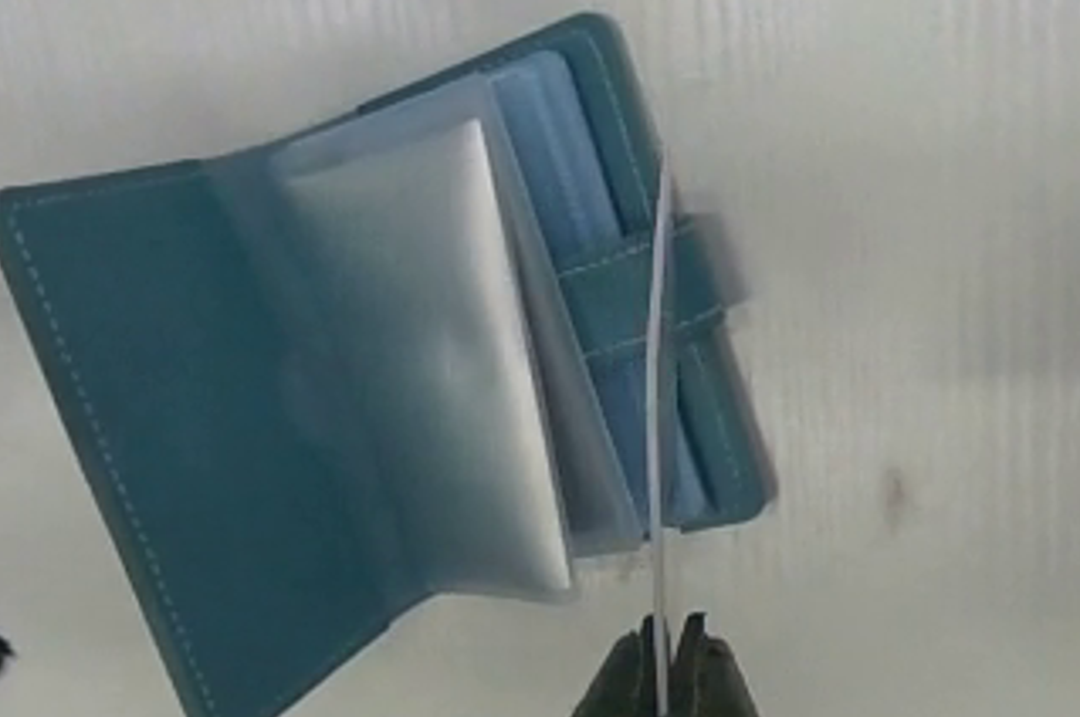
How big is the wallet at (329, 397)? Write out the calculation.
Physical size ≈ 10.7 cm
Edge pixels: (89, 481), (648, 287)
Apparent size = sqrt((648 - 89)^2 + (481 - 287)^2) = 592 px
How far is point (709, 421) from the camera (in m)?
0.269
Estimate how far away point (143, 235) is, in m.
0.245
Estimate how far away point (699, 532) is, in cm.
28.3
